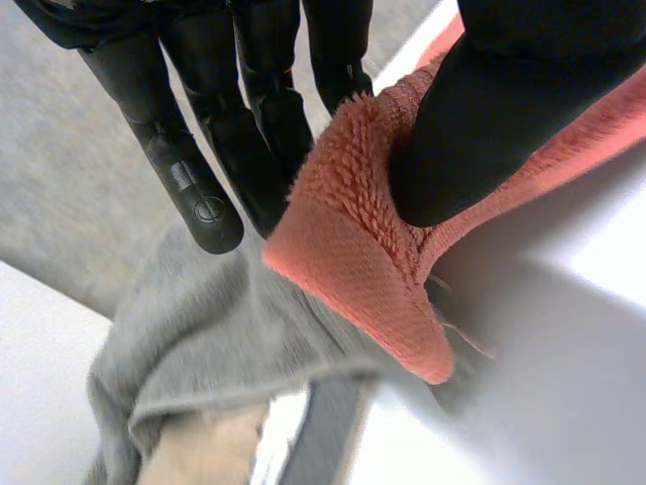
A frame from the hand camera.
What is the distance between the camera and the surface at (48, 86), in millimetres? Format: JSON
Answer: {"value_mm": 513}
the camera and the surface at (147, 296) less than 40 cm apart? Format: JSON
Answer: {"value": true}
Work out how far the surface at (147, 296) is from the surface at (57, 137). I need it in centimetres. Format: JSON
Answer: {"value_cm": 37.2}
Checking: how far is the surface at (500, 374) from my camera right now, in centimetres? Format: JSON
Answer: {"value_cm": 16.4}
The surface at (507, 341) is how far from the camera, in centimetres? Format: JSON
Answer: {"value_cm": 17.0}
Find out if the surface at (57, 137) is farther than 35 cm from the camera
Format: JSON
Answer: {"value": true}
